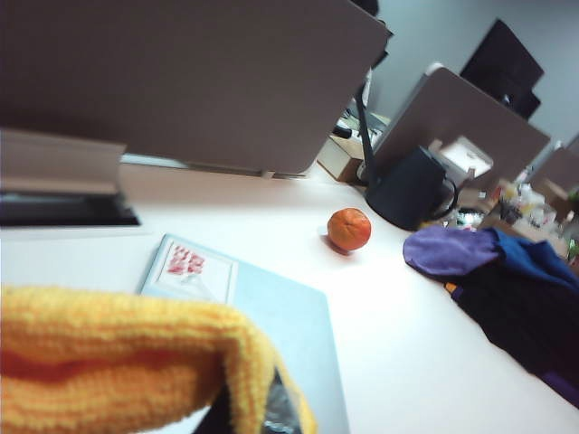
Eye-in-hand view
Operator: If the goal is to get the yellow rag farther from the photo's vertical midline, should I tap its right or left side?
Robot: right
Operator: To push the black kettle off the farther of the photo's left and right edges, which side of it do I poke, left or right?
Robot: right
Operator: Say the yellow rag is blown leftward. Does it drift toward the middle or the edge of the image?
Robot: the edge
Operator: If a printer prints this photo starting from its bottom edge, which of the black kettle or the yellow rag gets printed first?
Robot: the yellow rag
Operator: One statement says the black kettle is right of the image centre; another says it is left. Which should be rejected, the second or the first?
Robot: the second
